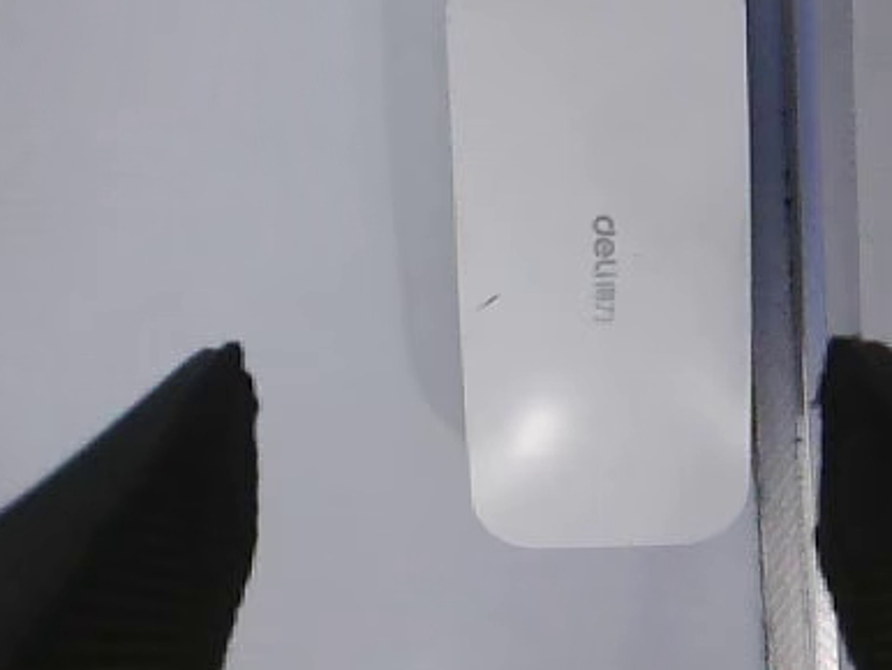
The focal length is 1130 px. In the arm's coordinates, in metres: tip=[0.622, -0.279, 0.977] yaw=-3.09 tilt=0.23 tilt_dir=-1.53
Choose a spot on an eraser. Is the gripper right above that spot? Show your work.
Eraser: at (599, 246)
Where the gripper would land: (523, 189)
Gap right in the picture: about 0.015 m
Gap up in the picture: about -0.012 m
Picture right, in the arm's axes = (cos(yaw), sin(yaw)) = (cos(-3.09), sin(-3.09)) = (-0.999, -0.052)
Picture up, in the arm's axes = (-sin(yaw), cos(yaw)) = (0.052, -0.999)
Move = gap right * picture right + gap up * picture up = 0.015 * (-0.999, -0.052) + (-0.012) * (0.052, -0.999) = (-0.016, 0.011) m
Target = tip + move = (0.622, -0.279) + (-0.016, 0.011) = (0.606, -0.268) m
Distance to move = sqrt((-0.016)^2 + 0.011^2) = 0.019 m
Lined up (within 0.02 m)? 0.019 < 0.02, so yes
